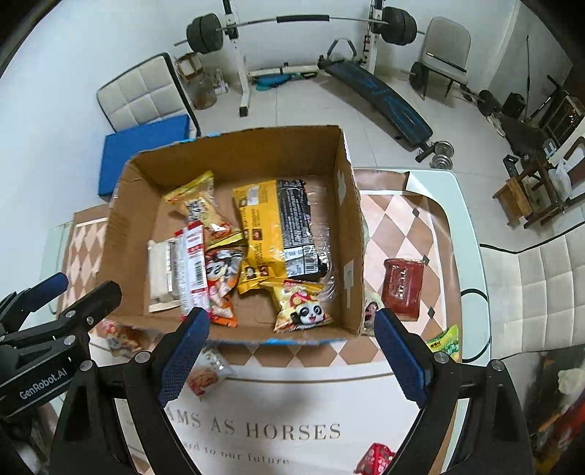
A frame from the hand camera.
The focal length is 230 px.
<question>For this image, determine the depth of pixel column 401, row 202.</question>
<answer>About 35.3 centimeters</answer>
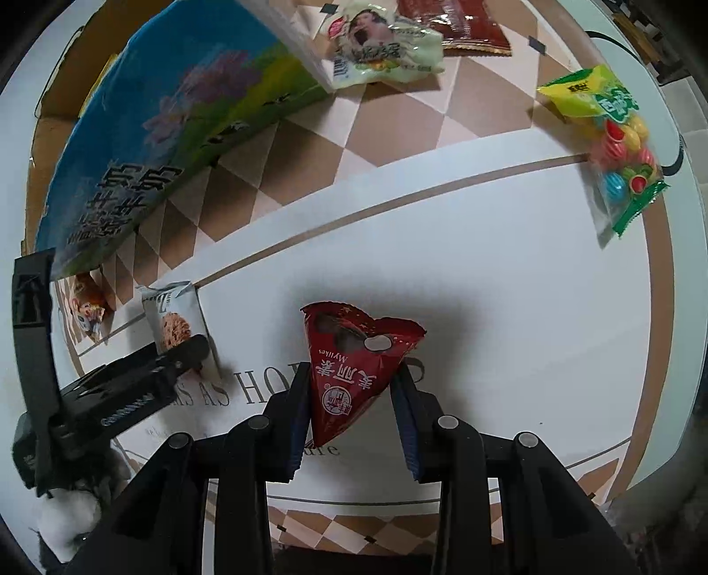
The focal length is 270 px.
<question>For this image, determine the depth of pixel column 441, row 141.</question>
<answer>About 12.0 centimeters</answer>
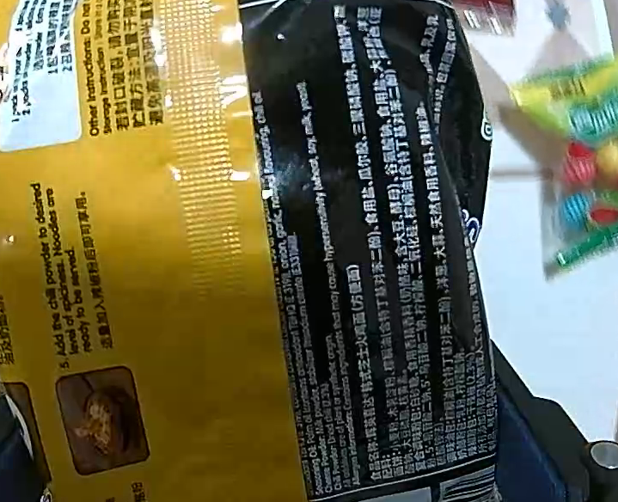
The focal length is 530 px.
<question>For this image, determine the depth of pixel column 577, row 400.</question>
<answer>About 25.8 centimeters</answer>
